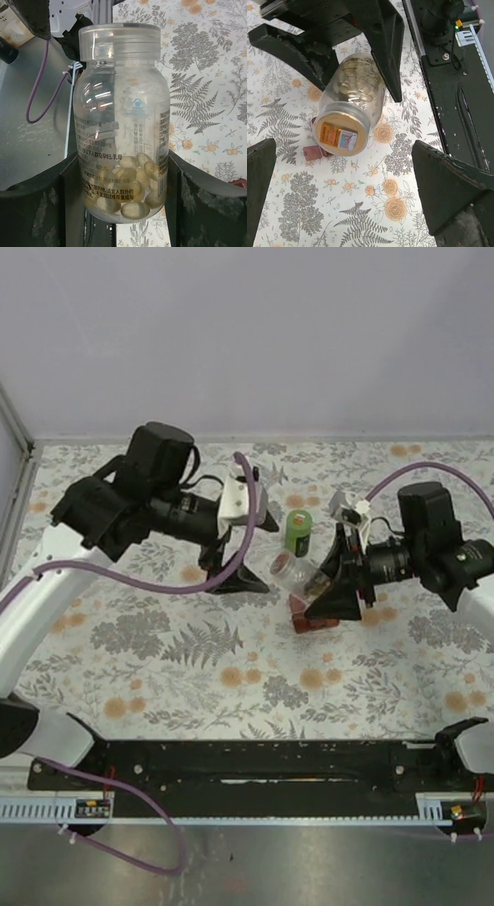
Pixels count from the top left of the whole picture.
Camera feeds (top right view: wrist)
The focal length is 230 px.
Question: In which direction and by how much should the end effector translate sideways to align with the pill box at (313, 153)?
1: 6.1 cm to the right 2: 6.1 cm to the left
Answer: 2: 6.1 cm to the left

